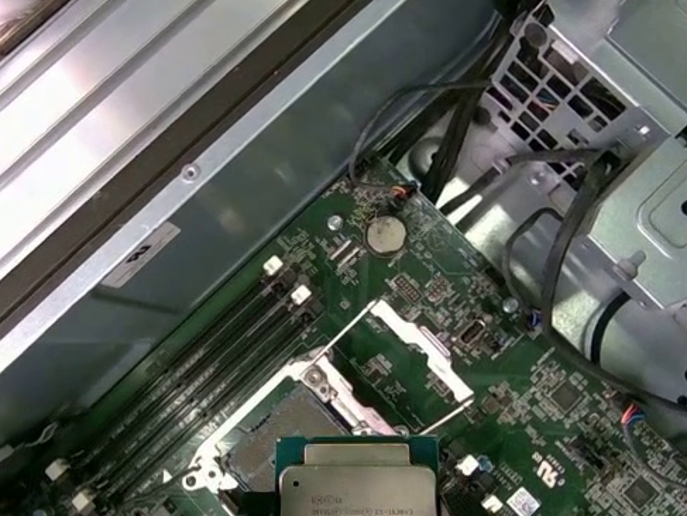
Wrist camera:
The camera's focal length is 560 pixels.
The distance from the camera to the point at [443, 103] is 322 mm.
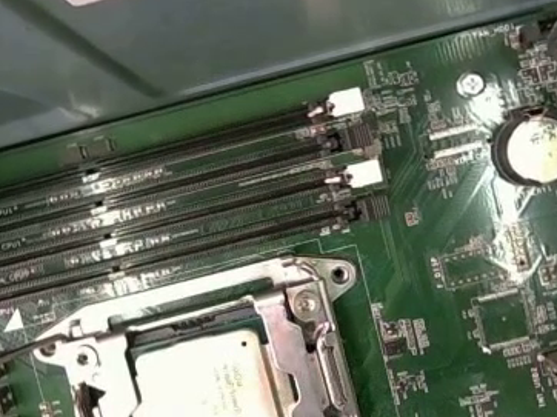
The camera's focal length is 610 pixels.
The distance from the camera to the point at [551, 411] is 193 mm.
